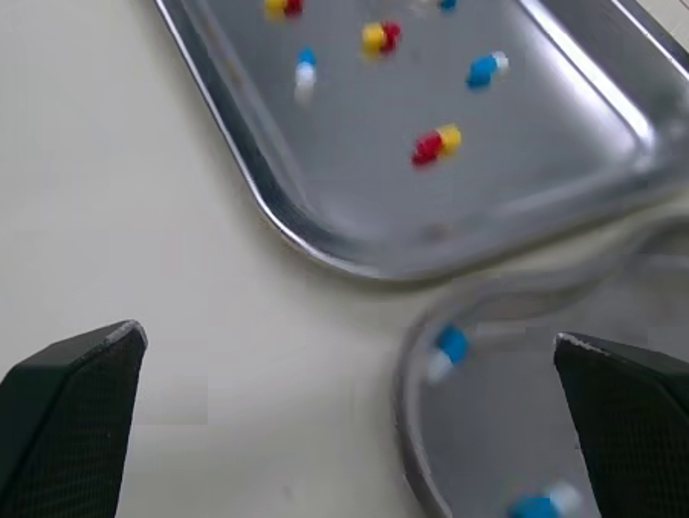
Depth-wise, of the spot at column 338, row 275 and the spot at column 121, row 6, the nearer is the spot at column 338, row 275.
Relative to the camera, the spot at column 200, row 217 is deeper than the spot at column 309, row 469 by 4 cm.
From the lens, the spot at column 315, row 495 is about 17 cm away.
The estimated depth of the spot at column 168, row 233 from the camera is 21 cm.
